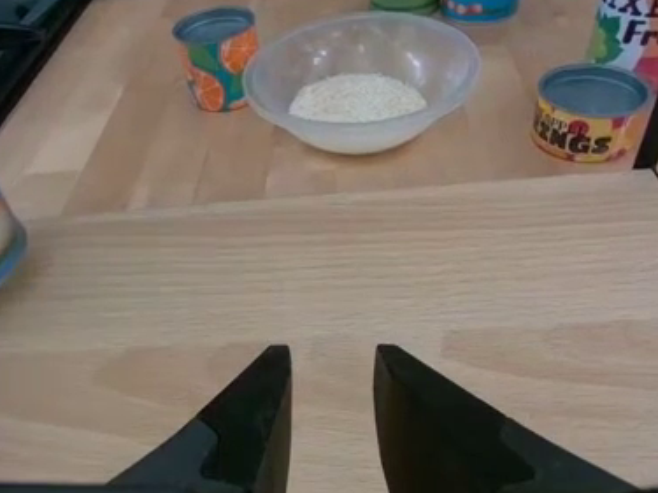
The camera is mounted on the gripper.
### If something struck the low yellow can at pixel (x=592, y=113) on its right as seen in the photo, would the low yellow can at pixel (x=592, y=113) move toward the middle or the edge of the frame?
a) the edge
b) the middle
b

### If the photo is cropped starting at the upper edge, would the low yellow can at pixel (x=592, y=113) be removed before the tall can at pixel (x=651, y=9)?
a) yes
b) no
b

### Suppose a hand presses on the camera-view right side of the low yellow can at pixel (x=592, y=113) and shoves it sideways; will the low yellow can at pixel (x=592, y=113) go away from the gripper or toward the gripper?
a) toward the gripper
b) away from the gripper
a

